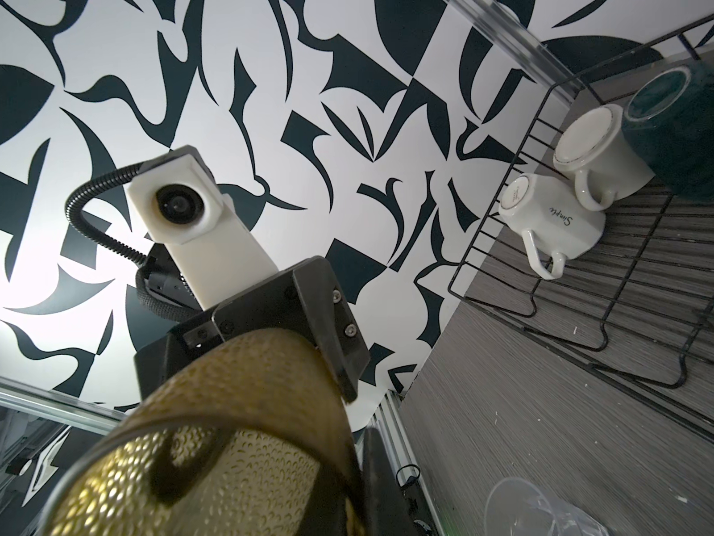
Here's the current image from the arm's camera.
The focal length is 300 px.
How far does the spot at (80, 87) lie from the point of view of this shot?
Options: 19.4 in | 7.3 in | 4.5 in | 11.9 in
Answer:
19.4 in
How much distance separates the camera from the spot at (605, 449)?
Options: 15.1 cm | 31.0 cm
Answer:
31.0 cm
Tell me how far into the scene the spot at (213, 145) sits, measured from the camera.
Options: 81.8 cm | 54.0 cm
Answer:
54.0 cm
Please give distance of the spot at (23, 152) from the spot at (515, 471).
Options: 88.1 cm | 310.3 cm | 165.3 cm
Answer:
88.1 cm
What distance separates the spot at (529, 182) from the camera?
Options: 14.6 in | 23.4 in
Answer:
14.6 in
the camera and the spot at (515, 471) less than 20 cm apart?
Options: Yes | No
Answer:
No
